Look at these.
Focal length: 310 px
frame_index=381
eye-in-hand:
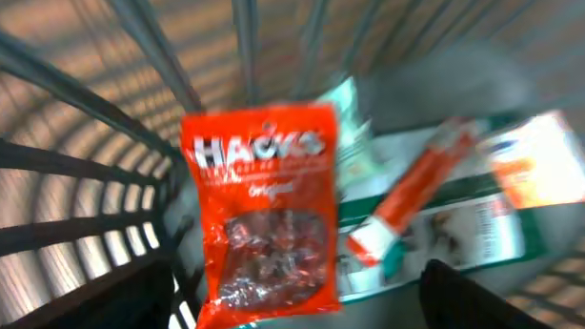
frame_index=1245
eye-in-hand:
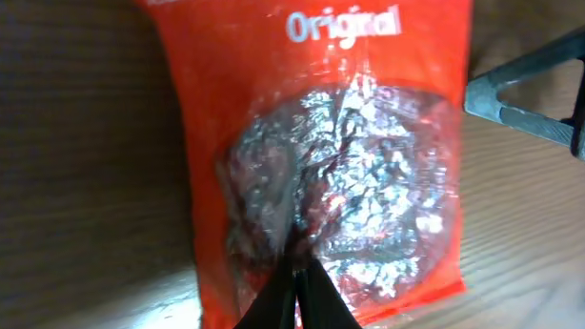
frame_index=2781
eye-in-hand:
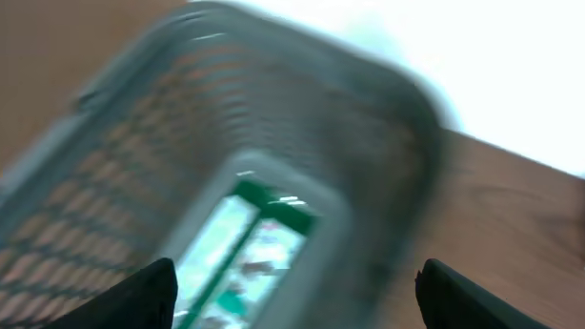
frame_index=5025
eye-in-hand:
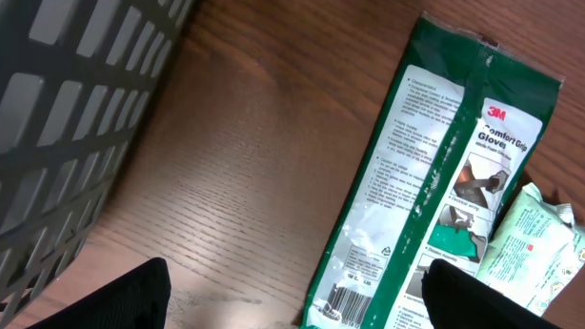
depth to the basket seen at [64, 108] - 0.11 m
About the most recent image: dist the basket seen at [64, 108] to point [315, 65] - 0.19 m
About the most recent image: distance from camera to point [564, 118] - 0.28 m
